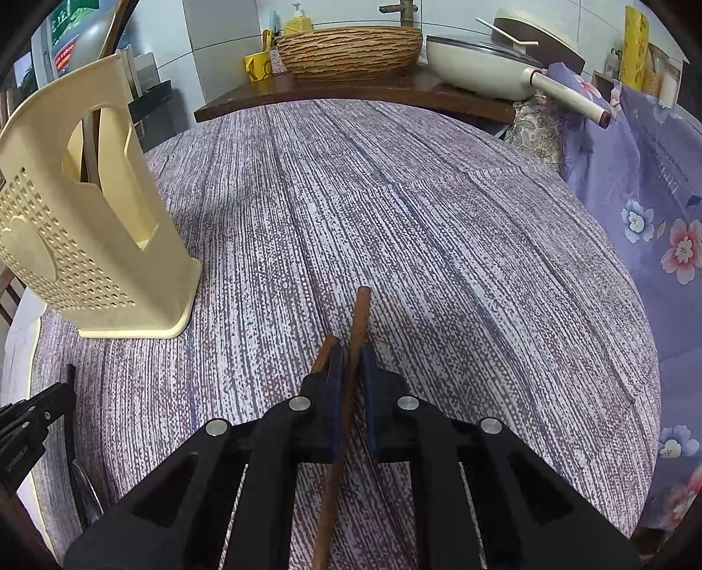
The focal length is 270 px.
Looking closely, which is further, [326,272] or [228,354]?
[326,272]

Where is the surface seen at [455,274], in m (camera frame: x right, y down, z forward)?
(0.064, -0.006, 0.158)

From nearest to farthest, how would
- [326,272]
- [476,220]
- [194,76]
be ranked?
[326,272] → [476,220] → [194,76]

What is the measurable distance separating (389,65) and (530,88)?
32.2 cm

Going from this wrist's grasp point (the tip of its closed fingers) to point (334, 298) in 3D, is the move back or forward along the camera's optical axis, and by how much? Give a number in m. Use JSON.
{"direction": "forward", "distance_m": 0.022}

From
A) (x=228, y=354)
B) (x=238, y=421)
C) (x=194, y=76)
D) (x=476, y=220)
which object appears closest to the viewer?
(x=238, y=421)

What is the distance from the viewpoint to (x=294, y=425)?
70 mm

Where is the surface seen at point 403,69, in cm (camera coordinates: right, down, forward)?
(12.8, -52.7, 50.5)

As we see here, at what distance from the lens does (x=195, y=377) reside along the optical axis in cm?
12.4

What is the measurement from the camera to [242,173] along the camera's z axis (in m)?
0.241

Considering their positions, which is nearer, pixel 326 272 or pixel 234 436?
pixel 234 436

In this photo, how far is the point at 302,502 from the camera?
8.8cm

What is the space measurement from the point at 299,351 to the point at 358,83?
0.582 meters

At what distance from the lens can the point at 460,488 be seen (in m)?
0.044

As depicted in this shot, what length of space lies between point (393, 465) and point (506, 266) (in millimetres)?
137

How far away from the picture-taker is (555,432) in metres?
0.094

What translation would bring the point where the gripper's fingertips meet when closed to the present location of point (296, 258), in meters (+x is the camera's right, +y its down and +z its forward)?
(-0.036, -0.053, 0.041)

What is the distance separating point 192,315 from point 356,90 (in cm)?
53.4

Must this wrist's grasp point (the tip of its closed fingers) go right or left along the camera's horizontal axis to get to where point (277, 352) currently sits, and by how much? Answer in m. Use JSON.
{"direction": "left", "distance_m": 0.039}

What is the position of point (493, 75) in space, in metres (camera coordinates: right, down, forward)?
(0.280, -0.413, 0.360)

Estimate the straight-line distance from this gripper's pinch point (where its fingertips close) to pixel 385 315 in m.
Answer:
0.029

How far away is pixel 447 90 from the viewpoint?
1.443 feet

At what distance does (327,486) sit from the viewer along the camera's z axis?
91mm

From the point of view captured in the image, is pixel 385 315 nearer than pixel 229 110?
Yes

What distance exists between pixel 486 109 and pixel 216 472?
640mm

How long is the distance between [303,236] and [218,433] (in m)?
0.141

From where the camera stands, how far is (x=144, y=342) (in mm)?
136
